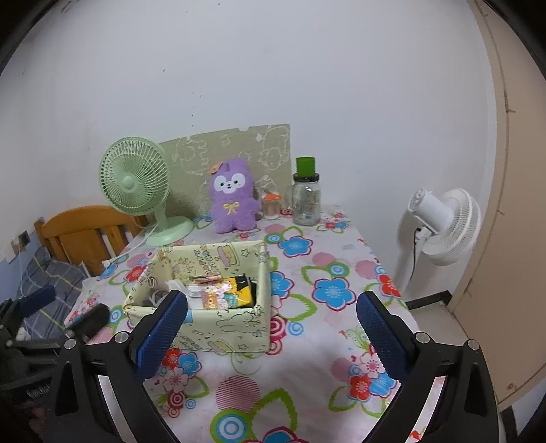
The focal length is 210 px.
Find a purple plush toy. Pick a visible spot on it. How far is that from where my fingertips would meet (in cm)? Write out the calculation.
Where the fingertips would meet: at (273, 291), depth ≈ 12.9 cm
Purple plush toy: at (234, 210), depth ≈ 56.4 cm
Ahead = object depth − fingertip depth = 56.4 − 12.9 = 43.5 cm
Right of the fingertips ≈ -10.2 cm
Down from the fingertips ≈ -10.0 cm
Straight-line distance = √(ahead² + right² + down²) = √(43.5² + (-10.2)² + (-10.0)²) = 45.8 cm
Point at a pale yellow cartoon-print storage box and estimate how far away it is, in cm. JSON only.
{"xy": [241, 330], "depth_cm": 22.9}
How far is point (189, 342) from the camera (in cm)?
24.6
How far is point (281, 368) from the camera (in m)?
0.240
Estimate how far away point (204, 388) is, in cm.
21.2
